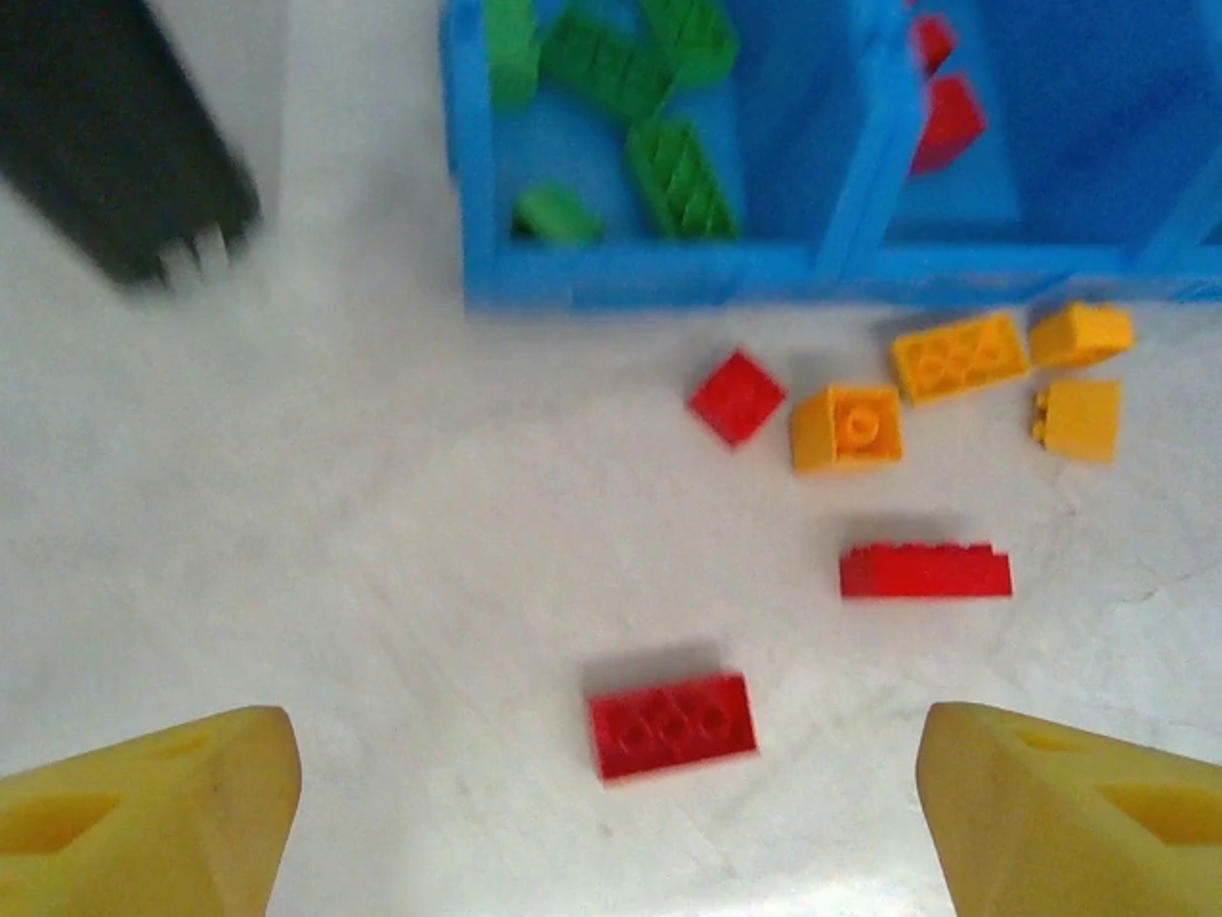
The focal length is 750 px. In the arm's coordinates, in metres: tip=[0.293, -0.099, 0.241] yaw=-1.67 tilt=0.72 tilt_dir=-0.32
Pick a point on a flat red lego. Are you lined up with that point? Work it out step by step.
Flat red lego: pixel (669, 726)
Going straight down, the gripper lands at: (501, 676)
Error right in the picture ≈ 0.065 m
Error up in the picture ≈ -0.020 m
Picture right, in the arm's axes = (cos(yaw), sin(yaw)) = (cos(-1.67), sin(-1.67)) = (-0.099, -0.995)
Picture up, in the arm's axes = (-sin(yaw), cos(yaw)) = (0.995, -0.099)
Move = error right × picture right + error up × picture up = 0.065 × (-0.099, -0.995) + (-0.020) × (0.995, -0.099) = (-0.026, -0.063) m
New position = tip + move = (0.293, -0.099) + (-0.026, -0.063) = (0.267, -0.162) m
Distance to move = √((-0.026)² + (-0.063)²) = 0.068 m
Lined up (within 0.02 m)? 0.068 ≥ 0.02, so no
